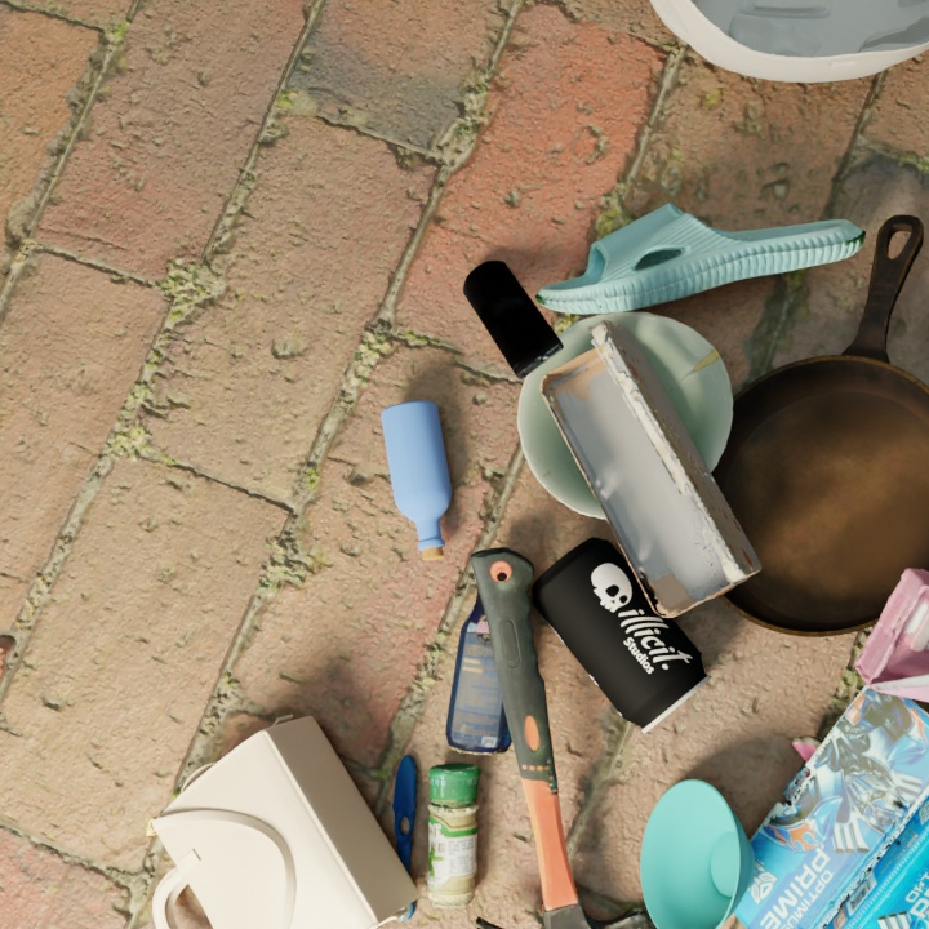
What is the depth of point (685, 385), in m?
0.939
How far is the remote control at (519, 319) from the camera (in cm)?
98.0
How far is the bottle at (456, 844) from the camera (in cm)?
95.6
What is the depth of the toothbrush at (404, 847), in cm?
97.0
